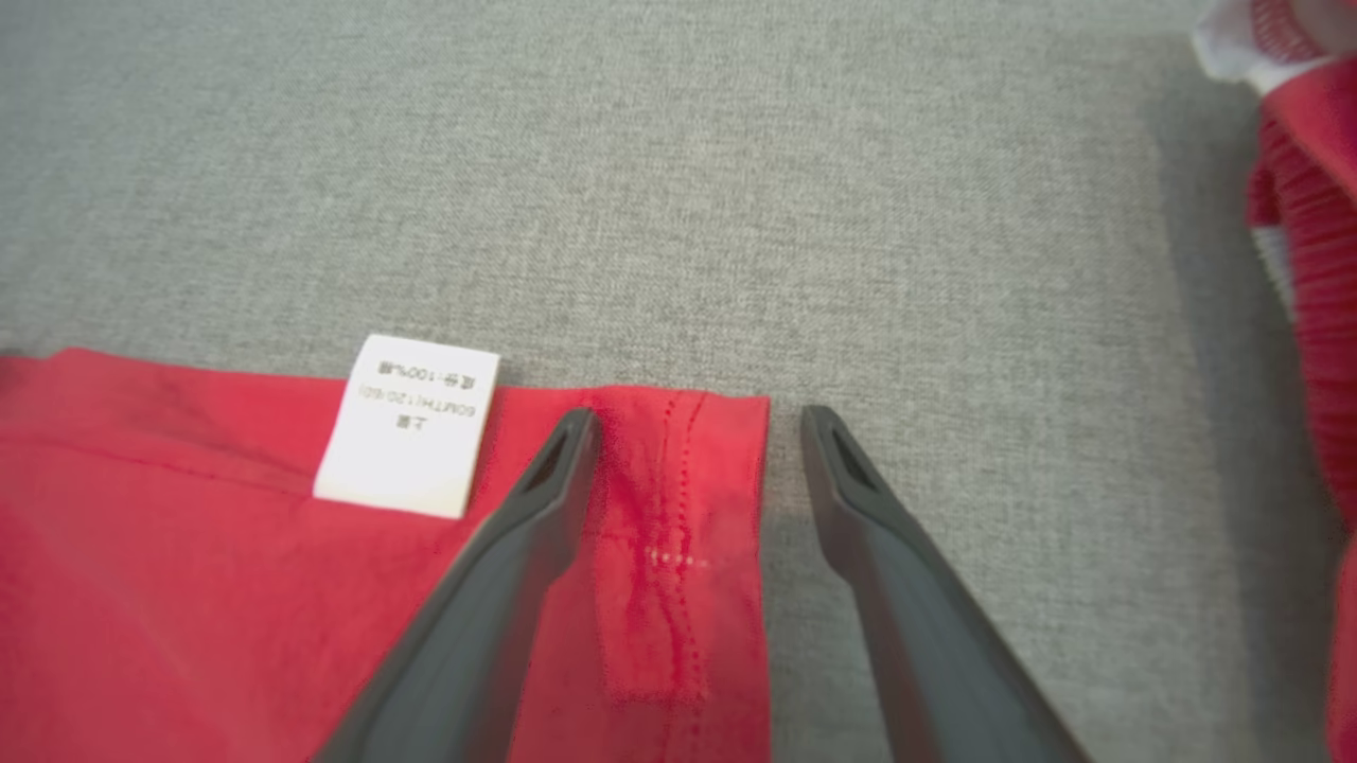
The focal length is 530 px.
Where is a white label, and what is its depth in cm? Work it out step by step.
Position in the image: (398, 464)
Endpoints: (388, 507), (424, 343)
Span in pixels = √((424 - 388)² + (507 - 343)²) = 168 px
Physical span ≈ 3.1 cm
Depth = focal length · physical span / span in pixels = 530 · 3.1 / 168 = 9.8 cm
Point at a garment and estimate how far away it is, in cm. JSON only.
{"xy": [214, 595], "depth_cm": 9.7}
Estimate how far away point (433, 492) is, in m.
0.096
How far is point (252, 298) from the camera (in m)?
0.121
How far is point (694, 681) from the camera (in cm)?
8.8
